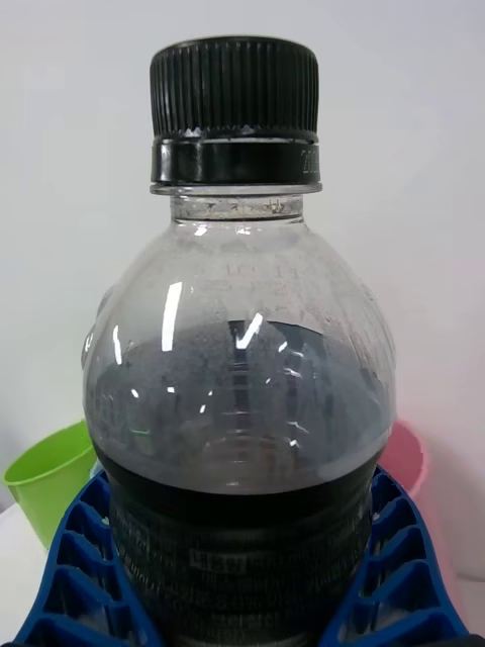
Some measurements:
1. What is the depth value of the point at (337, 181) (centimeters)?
roughly 34.3 centimetres
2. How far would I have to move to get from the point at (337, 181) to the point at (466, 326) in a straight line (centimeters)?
roughly 16.3 centimetres
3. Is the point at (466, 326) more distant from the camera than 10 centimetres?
yes
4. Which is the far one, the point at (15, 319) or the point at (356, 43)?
the point at (15, 319)
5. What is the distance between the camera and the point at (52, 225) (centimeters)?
roughly 58.0 centimetres
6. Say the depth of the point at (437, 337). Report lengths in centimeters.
roughly 34.5 centimetres
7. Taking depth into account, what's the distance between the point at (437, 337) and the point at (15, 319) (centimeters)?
roughly 73.6 centimetres
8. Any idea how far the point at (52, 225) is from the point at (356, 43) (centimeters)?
roughly 46.4 centimetres
